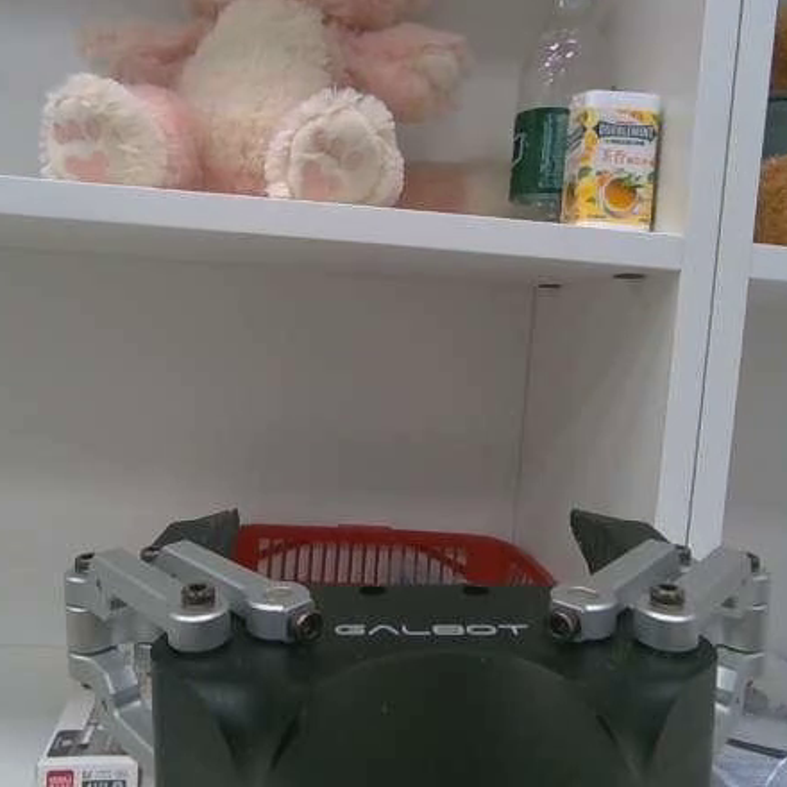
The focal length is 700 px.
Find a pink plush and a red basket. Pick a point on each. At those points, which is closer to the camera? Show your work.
Pink plush: at (276, 97), depth: about 42.0 cm
Red basket: at (287, 553), depth: about 57.6 cm
Comparison: 42.0 < 57.6
Closer: pink plush
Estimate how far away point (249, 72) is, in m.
0.424
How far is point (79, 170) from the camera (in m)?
0.362
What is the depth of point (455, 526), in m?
0.600
